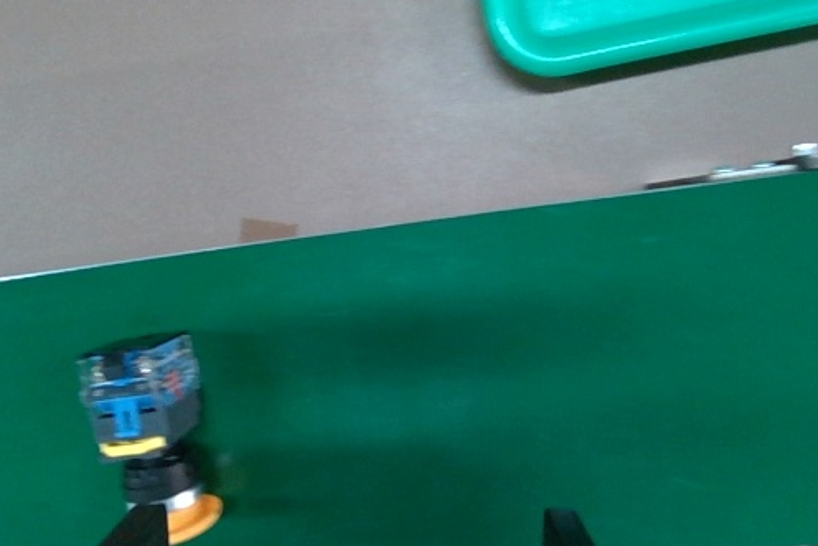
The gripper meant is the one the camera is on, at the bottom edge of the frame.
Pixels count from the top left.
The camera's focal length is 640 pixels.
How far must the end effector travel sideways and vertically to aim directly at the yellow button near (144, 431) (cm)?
left by 8.1; up by 0.3
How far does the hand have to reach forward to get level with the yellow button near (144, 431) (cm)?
6.4
